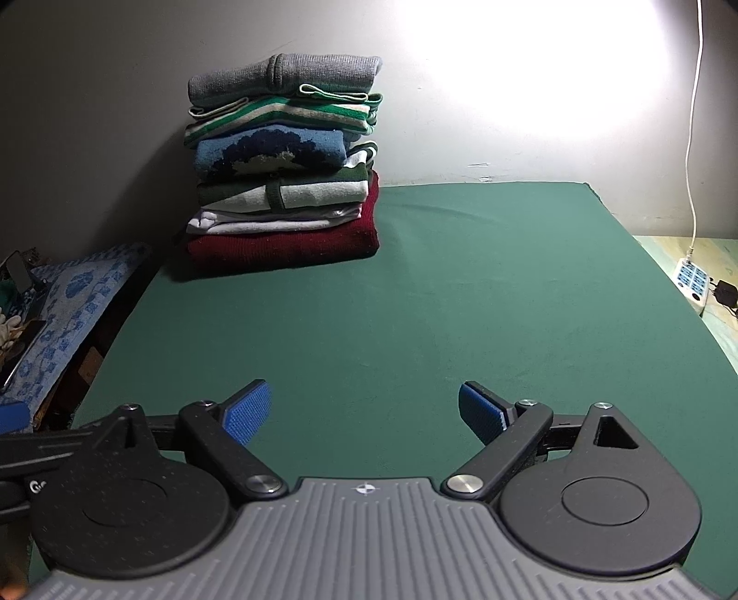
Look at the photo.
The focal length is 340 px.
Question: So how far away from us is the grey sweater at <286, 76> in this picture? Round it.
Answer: 33 centimeters

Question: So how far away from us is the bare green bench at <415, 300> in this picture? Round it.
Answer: 37 centimeters

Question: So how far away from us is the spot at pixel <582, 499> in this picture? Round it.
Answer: 5 centimeters

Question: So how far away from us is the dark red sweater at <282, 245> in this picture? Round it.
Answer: 42 centimeters

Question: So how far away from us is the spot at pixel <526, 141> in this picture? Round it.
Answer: 56 centimeters

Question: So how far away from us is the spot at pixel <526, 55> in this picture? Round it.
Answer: 45 centimeters

